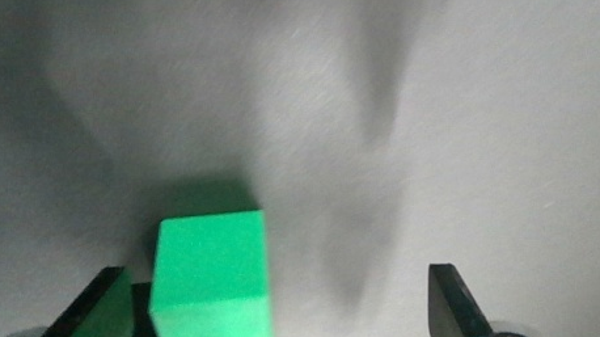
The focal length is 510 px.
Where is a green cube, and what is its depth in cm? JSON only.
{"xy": [212, 289], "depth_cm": 14.3}
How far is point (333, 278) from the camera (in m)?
0.203
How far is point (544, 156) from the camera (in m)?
0.179
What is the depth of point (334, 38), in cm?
13.9
